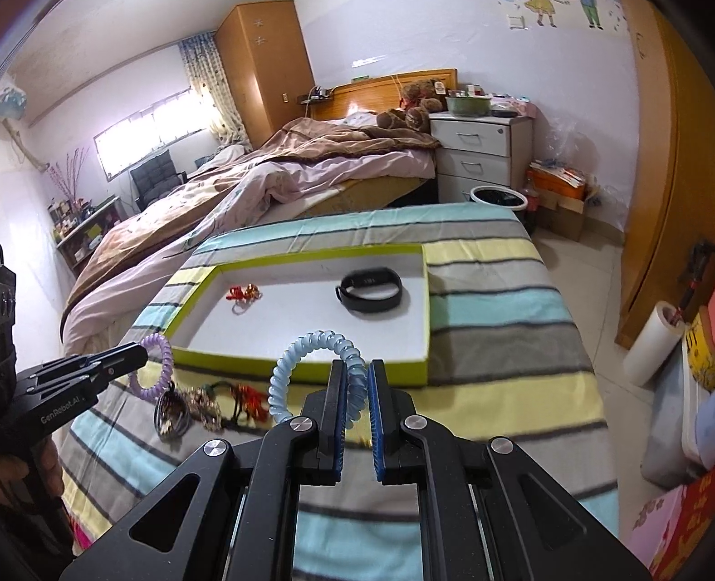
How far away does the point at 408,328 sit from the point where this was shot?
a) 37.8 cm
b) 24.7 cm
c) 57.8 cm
b)
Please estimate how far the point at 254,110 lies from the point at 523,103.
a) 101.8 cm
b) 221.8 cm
b)
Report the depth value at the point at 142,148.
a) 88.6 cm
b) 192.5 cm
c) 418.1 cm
b)
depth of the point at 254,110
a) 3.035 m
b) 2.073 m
b)
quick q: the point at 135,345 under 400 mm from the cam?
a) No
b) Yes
b)
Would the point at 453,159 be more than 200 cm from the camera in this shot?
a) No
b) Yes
a)
